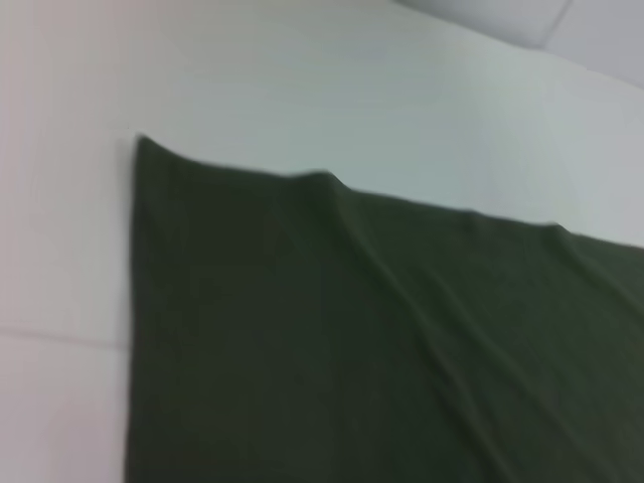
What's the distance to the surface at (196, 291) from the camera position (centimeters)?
34.1 cm.
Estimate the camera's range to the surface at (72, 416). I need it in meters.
0.272 m.
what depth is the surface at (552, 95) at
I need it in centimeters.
75.0 cm.
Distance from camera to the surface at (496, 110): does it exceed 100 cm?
No.
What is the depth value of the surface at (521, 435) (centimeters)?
35.5 cm.
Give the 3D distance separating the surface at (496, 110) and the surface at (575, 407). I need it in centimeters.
37.1 cm.
